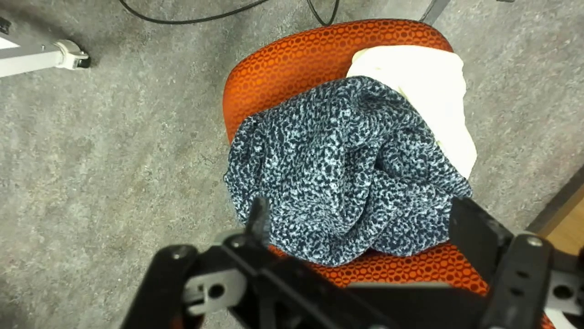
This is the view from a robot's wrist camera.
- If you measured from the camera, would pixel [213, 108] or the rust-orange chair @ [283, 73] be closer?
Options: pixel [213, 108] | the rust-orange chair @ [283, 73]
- the rust-orange chair @ [283, 73]
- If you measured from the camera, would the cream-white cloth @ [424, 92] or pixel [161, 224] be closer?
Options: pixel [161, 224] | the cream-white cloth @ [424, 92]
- the cream-white cloth @ [424, 92]
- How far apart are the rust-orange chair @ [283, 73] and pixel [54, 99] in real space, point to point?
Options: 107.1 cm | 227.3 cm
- 107.1 cm
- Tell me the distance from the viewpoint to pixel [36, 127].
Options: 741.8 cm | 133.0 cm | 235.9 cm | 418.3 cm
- 133.0 cm
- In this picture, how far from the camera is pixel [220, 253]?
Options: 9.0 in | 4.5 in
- 4.5 in
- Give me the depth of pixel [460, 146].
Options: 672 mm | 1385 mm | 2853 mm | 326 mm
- 672 mm
